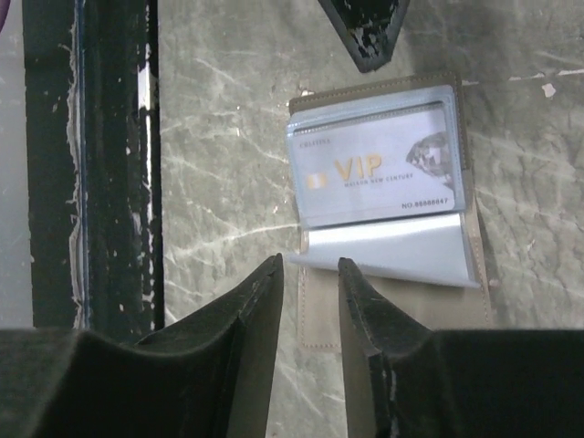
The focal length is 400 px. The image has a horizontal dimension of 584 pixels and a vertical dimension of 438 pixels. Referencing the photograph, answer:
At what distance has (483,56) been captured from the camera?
21.8cm

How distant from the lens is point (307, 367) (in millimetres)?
259

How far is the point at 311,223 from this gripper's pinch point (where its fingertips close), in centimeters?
8.9

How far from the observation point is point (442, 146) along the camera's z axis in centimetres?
20.4

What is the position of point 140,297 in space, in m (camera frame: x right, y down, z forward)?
(-0.113, 0.058, 0.305)

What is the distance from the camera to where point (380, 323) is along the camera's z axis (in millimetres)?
83

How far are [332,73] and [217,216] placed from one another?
123mm

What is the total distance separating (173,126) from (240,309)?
9.05 inches

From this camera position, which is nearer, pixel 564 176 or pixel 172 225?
pixel 564 176

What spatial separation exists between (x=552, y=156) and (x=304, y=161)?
13.8 cm

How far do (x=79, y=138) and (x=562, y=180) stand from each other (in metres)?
0.34

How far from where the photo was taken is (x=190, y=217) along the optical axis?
28.9 centimetres

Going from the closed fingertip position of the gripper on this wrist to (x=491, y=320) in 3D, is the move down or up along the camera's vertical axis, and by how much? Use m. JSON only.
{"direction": "down", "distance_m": 0.040}

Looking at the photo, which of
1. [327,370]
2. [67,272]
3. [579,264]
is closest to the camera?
[579,264]

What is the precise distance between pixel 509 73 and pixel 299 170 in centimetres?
13.1

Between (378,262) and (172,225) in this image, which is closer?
(378,262)

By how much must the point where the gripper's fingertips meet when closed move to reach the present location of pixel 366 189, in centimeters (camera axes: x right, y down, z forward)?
(3.6, -3.5, 7.2)

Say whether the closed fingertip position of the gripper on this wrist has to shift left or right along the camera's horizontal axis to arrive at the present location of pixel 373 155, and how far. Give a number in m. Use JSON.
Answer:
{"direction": "right", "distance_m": 0.039}

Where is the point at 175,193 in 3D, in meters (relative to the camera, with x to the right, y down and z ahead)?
(-0.083, -0.018, 0.293)

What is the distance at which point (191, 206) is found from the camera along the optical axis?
28.9 centimetres

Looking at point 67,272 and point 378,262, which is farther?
point 67,272

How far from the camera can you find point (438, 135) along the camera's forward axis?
0.20 metres

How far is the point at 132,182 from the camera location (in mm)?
306

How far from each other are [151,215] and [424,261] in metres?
0.20

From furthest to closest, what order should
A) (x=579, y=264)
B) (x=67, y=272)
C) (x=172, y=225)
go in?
(x=67, y=272)
(x=172, y=225)
(x=579, y=264)

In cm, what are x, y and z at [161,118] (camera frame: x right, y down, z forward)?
(-9.5, -7.4, 29.7)

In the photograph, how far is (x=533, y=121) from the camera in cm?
20.9
